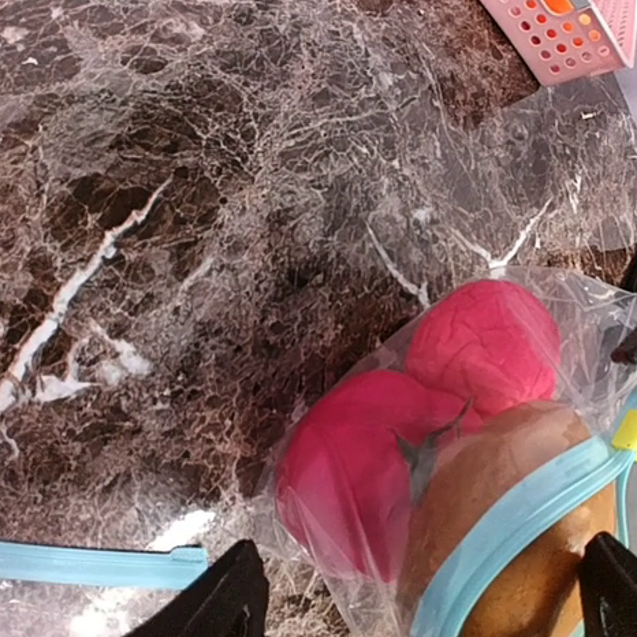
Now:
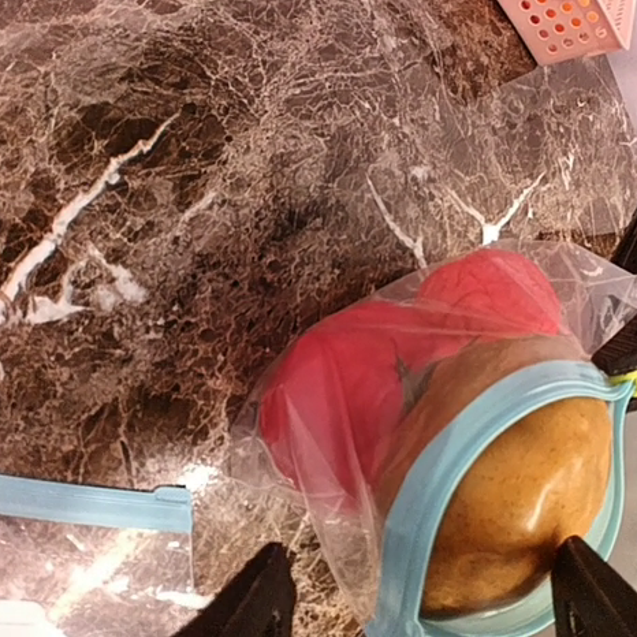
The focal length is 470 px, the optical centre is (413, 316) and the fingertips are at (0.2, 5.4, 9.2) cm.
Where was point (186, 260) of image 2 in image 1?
[188, 329]
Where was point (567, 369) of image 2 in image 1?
[569, 465]
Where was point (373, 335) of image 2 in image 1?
[375, 417]
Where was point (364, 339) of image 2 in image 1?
[366, 423]
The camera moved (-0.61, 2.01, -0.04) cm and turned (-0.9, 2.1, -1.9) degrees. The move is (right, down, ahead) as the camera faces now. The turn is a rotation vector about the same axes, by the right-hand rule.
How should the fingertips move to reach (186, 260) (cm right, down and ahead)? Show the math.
Same point in image 1: (188, 329)
Lens distortion: too large to triangulate
Depth ≈ 15.8 cm
Right of the camera ≈ -8.3 cm
Down from the camera ≈ -2.1 cm
Offset = (right, down, depth) − fingertips = (-8.3, -2.1, 15.8) − (0.2, 5.4, 9.2) = (-8.5, -7.5, 6.6) cm
Between the fingers? no
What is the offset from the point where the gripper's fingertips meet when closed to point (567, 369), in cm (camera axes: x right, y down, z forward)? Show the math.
Same point in image 1: (569, 465)
Lens distortion: too large to triangulate
Depth ≈ 10.5 cm
Right of the camera ≈ 3.6 cm
Down from the camera ≈ 1.2 cm
Offset = (right, down, depth) − fingertips = (3.6, 1.2, 10.5) − (0.2, 5.4, 9.2) = (3.4, -4.2, 1.3) cm
Between the fingers? no
